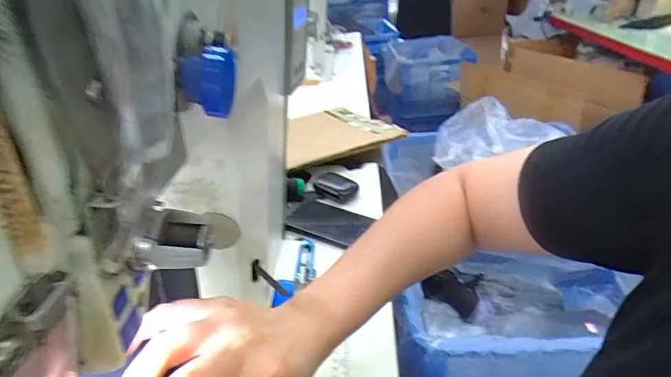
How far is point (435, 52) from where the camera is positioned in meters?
2.283

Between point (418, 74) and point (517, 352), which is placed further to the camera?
point (418, 74)

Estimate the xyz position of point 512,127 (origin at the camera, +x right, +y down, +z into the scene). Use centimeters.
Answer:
(47.5, -16.3, 108.9)

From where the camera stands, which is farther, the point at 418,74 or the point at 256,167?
the point at 418,74

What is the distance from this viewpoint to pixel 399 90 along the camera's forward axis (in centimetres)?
223.3

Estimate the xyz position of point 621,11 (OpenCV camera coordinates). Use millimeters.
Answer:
(1143, -707, 1622)

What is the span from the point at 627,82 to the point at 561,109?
0.832ft

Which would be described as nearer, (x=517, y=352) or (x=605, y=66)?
(x=517, y=352)

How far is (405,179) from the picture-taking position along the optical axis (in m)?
1.333

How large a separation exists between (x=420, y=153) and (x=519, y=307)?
54.3cm

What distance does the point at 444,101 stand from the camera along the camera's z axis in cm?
214.6

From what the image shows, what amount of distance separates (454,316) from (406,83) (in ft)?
4.219

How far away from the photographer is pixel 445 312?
39.19 inches

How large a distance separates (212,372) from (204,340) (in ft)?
0.095

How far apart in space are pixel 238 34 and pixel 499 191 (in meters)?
0.394

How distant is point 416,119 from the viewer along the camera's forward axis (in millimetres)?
2153

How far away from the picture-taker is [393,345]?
46.2 cm

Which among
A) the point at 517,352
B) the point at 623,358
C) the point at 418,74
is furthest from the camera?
the point at 418,74

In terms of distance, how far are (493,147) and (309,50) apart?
0.688 m

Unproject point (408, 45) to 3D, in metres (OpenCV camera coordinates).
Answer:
(0.436, -0.850, 2.420)

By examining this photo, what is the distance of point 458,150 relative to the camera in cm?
115.6

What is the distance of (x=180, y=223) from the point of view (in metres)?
0.150

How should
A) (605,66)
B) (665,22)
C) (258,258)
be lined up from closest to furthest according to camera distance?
(258,258) → (665,22) → (605,66)
